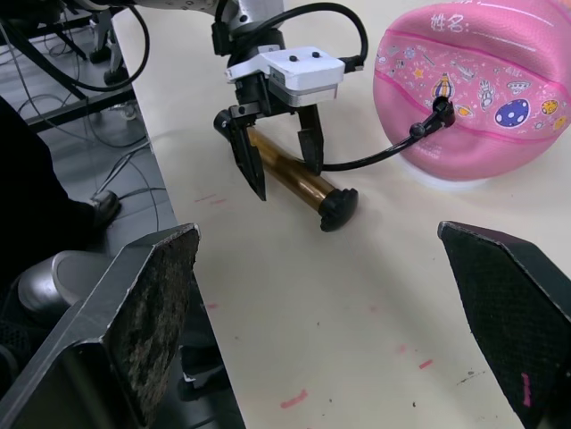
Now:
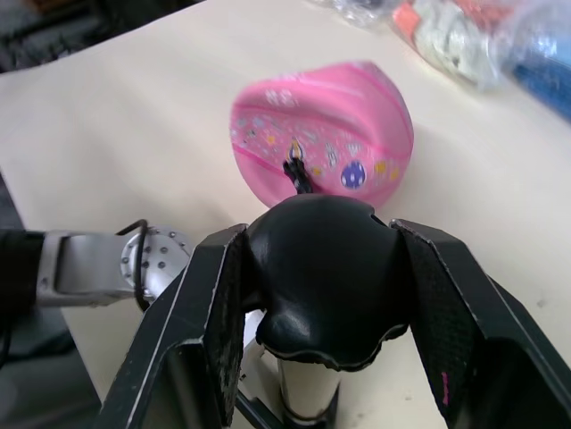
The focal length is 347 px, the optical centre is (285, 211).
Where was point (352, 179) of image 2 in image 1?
[511, 116]
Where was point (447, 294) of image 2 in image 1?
on the gripper
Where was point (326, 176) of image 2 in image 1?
[474, 116]
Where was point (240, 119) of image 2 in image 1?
[392, 46]
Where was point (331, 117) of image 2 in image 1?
[500, 51]
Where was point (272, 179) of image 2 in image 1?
[412, 113]
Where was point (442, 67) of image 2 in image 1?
out of view
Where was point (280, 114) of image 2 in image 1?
[438, 46]
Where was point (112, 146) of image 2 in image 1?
hidden
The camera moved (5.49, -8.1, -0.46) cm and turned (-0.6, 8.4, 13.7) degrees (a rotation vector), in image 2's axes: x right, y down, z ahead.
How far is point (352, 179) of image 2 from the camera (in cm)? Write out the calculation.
Same point in image 1: (511, 116)
Lens distortion: small
Corrected for the turn = (511, 116) rotated by (0.6, -8.4, -13.7) degrees = (419, 78)
Disparity in y = 78 - 179 = -101 px
Pixels from centre = 78 - 211 = -133 px
Depth = (focal length · move down - pixels from centre · move ahead) / disparity = (347 · (-8.1) - (-133) · (-0.46)) / (-101) = (-2810.7 - 61.18) / (-101) = -2871.88 / (-101) = 28.4 cm
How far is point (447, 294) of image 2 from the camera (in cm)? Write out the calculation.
Same point in image 1: it moves with the camera, so can't triangulate
Estimated depth ≈ 6.5 cm
